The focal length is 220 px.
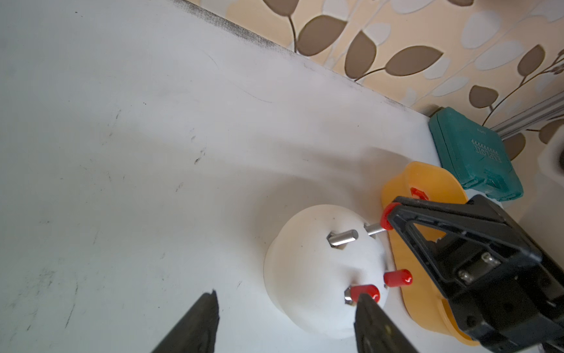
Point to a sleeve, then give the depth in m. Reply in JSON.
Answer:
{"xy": [385, 218], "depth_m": 0.186}

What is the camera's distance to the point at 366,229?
215mm

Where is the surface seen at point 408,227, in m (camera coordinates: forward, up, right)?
(0.175, -0.039, 0.104)

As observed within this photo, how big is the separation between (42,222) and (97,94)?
139 millimetres

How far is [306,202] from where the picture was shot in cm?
31.7

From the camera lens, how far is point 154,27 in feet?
1.065

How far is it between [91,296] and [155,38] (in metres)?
0.310

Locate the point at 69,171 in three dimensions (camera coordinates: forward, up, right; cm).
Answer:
(21.5, 0.4, -20.5)

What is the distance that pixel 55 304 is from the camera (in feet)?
0.582

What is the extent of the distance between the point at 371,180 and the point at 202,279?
12.39 inches

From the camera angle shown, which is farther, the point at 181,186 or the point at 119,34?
the point at 119,34

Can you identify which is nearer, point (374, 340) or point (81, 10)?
point (374, 340)

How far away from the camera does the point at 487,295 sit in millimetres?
158

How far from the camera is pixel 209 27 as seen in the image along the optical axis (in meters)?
0.372

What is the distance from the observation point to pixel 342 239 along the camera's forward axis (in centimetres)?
20.1

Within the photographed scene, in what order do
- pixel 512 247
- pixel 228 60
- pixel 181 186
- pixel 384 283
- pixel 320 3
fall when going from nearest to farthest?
pixel 512 247 < pixel 384 283 < pixel 181 186 < pixel 228 60 < pixel 320 3

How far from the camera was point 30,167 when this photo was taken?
205 millimetres

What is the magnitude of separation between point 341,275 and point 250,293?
10.8 centimetres
